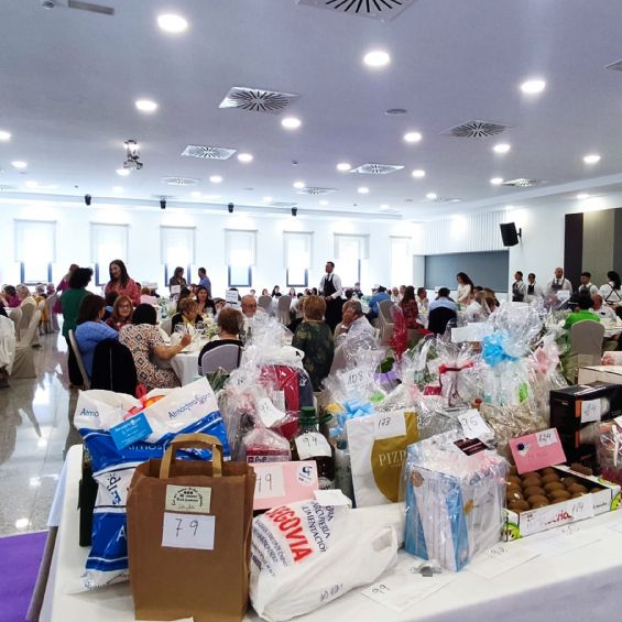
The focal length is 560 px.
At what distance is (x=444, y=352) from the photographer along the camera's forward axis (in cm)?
202

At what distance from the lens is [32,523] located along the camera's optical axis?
2.87 m

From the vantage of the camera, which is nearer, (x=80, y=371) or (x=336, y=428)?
(x=336, y=428)

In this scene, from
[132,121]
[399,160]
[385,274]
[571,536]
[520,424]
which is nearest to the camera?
[571,536]

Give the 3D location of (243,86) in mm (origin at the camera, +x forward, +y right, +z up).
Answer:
(5402, -652, 2181)

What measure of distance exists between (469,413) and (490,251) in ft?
47.9

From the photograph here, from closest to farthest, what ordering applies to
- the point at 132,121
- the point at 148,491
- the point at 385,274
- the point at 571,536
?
the point at 148,491
the point at 571,536
the point at 132,121
the point at 385,274

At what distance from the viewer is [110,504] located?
43.0 inches

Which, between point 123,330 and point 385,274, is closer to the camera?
point 123,330

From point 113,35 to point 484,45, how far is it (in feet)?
9.39

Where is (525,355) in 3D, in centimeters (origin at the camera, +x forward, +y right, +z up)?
(183, 70, -14)

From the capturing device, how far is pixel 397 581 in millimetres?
1144

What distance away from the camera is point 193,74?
5.06 m

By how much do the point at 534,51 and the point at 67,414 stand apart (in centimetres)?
506

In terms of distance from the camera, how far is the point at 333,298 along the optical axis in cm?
824

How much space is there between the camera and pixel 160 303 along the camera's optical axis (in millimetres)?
8387

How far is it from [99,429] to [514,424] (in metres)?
1.12

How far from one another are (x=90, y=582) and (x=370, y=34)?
4.09 metres

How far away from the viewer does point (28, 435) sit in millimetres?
4436

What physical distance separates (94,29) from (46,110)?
106 inches

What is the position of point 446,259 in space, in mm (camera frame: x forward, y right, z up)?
(17356, 4193, 1605)

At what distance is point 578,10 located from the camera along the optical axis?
12.3ft

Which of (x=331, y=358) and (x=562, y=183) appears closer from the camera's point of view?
(x=331, y=358)
